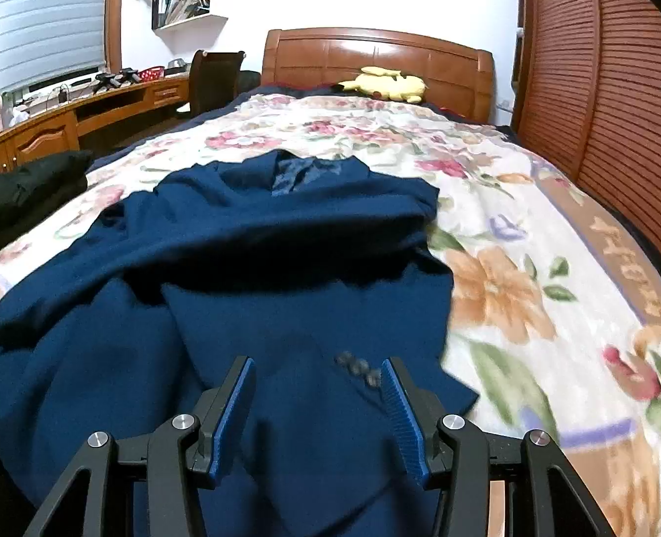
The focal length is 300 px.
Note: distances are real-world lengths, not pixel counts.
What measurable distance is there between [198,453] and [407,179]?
37.3cm

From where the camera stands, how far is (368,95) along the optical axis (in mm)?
1364

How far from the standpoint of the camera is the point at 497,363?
182mm

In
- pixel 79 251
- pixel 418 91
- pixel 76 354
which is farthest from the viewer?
pixel 418 91

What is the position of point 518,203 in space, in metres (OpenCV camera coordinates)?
(0.305, -0.109, 0.422)

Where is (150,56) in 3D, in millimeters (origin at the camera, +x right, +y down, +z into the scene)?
(-1236, -1528, 1483)

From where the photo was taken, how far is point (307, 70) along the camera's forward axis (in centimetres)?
152.8

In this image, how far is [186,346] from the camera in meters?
0.140

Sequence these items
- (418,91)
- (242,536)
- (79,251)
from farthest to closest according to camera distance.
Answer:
(418,91) > (79,251) > (242,536)

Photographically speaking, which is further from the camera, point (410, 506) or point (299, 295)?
point (299, 295)

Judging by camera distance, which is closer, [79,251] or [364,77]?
[79,251]

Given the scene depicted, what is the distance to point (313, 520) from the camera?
9.0cm

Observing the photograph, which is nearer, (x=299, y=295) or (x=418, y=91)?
(x=299, y=295)

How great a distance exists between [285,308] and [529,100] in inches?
59.63

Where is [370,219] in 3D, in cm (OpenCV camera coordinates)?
(2.9, -3.6, 22.4)

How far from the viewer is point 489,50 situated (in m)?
1.245

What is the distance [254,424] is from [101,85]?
1906mm

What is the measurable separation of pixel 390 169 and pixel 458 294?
1.094ft

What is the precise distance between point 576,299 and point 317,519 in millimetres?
308

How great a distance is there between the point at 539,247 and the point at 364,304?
267 mm

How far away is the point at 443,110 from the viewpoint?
1.310 metres

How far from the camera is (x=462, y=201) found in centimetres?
40.6

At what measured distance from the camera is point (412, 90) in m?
1.292
